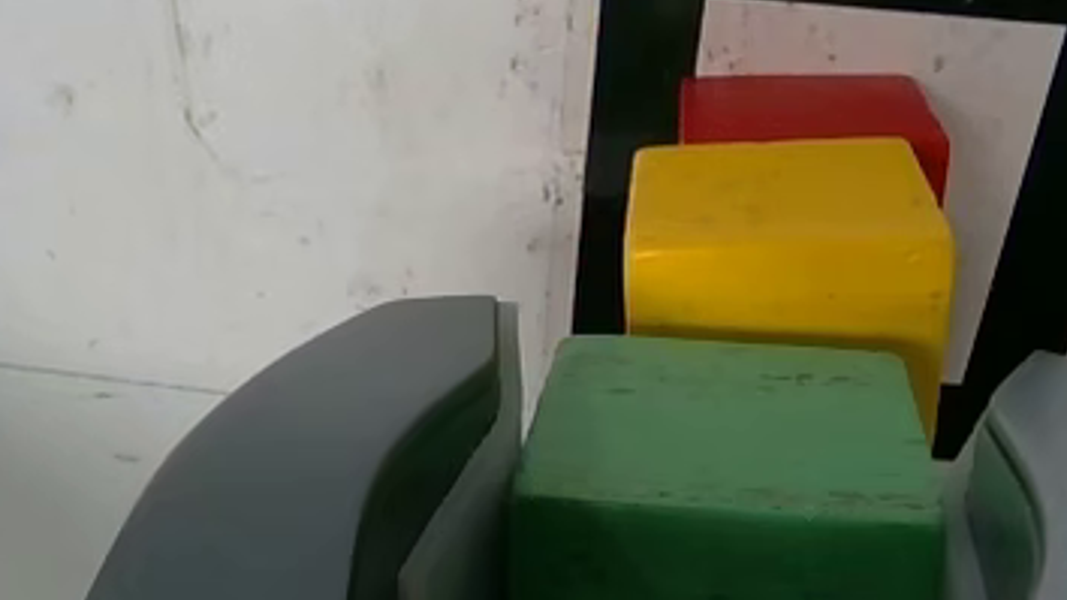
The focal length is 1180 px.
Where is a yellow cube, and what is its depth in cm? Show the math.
Location: (755, 239)
Opposite edges: (626, 255), (949, 291)
Size in pixels = √((949 − 626)² + (291 − 255)²) = 325 px
Actual size ≈ 3.7 cm
Distance = focal length × actual size / size in pixels = 1180 × 3.7 / 325 = 13.4 cm
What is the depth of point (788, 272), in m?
0.135
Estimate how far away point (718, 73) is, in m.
0.203
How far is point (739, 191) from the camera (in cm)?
14.7
